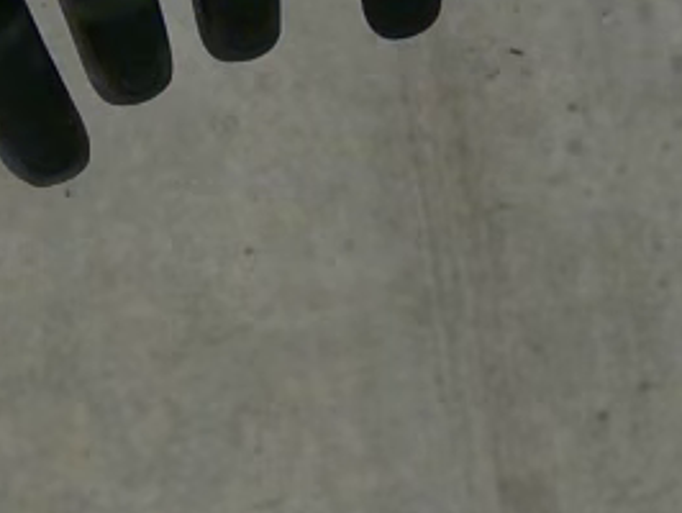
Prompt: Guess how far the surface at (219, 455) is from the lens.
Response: Approximately 69.0 centimeters.

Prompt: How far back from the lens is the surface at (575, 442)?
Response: Approximately 72.8 centimeters.

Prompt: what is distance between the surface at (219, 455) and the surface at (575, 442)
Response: Close to 26.0 centimeters.

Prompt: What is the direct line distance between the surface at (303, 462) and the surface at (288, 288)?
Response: I'd say 12.2 centimeters.

